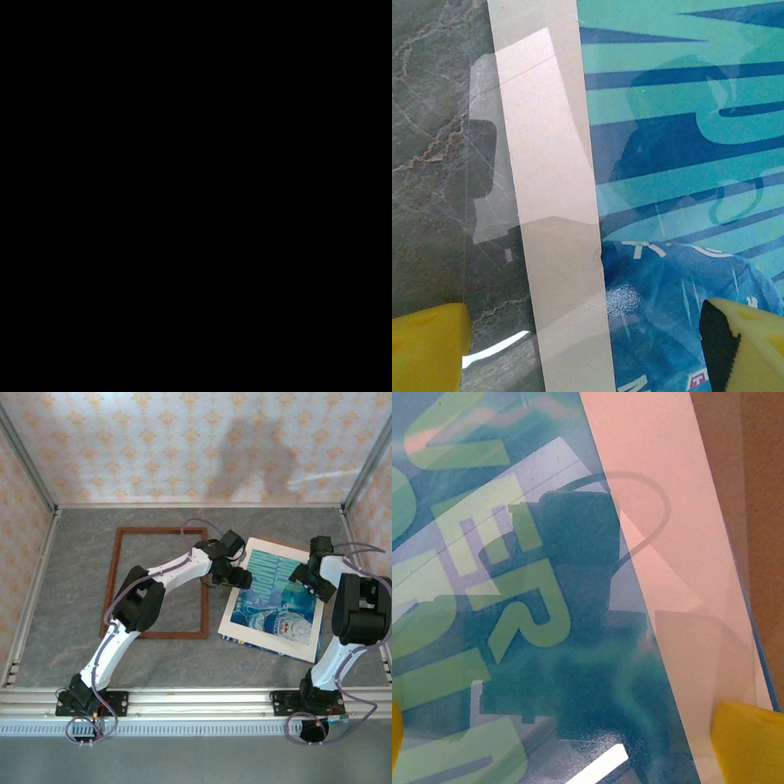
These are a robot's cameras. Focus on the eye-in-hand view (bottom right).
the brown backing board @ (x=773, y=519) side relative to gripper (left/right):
Right.
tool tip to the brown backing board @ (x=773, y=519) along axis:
17 millimetres.
